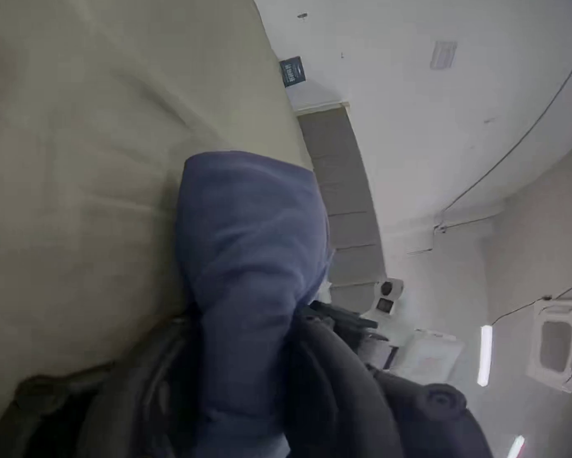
closer to viewer pixel <408, 268> vs pixel <184, 86>: pixel <184, 86>
closer to viewer pixel <84, 243> vs pixel <417, 157>: pixel <84, 243>
closer to viewer pixel <134, 25> vs pixel <429, 251>: pixel <134, 25>
